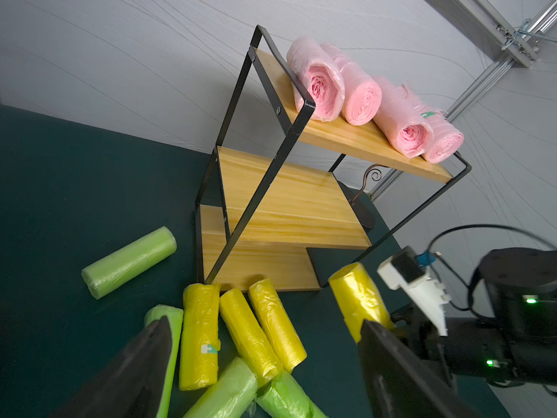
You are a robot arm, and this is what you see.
Q: Is the claim 'the light green roll at pixel (115, 269) is nearer the camera than the pink roll at pixel (312, 64)' false?
[A] no
[B] yes
A: B
Q: If the robot must leave behind whichever item appears nearer the bottom of the photo, which of the light green roll at pixel (115, 269) or the pink roll at pixel (312, 64) does it take?
[A] the light green roll
[B] the pink roll
A: B
Q: If the two objects were slid sideways until they lined up along the camera's line of sight, which would block the other from view, the pink roll at pixel (312, 64) or the outermost yellow roll at pixel (266, 302)?
[A] the outermost yellow roll
[B] the pink roll
A: B
Q: If you're looking at the outermost yellow roll at pixel (266, 302) in the image and want to look at the light green roll at pixel (115, 269) next, which way do you shift your gaze, left or right?
[A] right
[B] left
A: B
Q: Which way, right or left, would the outermost yellow roll at pixel (266, 302) travel in the picture if someone kicked it straight at the light green roll at pixel (115, 269)?
[A] left
[B] right
A: A
Q: Calling sorted(objects, key=lambda o: o.y) on pixel coordinates with y pointing down, which is last, the light green roll at pixel (115, 269) or the pink roll at pixel (312, 64)?
[A] the light green roll
[B] the pink roll
A: A
